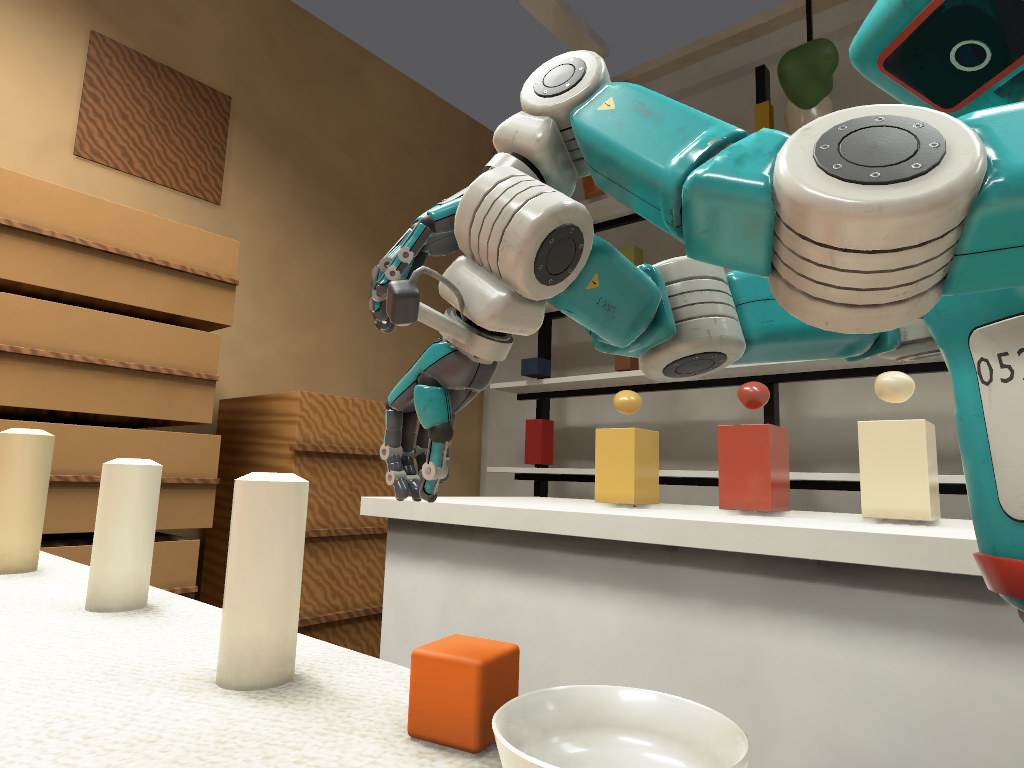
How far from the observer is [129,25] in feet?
9.924

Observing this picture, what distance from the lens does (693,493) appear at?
361.2 centimetres

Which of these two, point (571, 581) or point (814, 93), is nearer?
point (571, 581)

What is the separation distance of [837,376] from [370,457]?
2.142m

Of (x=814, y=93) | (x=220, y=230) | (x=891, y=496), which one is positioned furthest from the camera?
(x=220, y=230)

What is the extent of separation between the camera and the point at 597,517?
60.52 inches

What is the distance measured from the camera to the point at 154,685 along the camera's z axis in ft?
1.481

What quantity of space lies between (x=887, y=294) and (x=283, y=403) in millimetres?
2719

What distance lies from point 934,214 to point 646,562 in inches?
53.18

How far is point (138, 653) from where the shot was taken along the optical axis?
528mm

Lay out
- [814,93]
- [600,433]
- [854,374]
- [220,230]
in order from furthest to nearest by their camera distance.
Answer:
[220,230] → [854,374] → [814,93] → [600,433]

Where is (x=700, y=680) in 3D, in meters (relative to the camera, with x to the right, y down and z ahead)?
(0.406, 0.639, 1.389)

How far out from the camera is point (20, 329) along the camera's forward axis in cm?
196.4

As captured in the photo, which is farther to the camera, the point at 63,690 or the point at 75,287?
the point at 75,287

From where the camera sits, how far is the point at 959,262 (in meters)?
0.279

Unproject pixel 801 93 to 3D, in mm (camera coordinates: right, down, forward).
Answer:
(1148, -1152, 2554)

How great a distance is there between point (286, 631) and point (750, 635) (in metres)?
1.142

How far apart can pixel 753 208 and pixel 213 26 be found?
3893 millimetres

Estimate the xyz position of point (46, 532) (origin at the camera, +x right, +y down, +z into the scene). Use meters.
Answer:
(-1.430, 0.456, 1.979)

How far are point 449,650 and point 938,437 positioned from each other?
10.506 ft

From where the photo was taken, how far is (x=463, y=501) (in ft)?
6.536

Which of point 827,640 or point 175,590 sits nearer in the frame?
point 827,640

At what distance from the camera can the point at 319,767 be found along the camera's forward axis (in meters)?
0.334
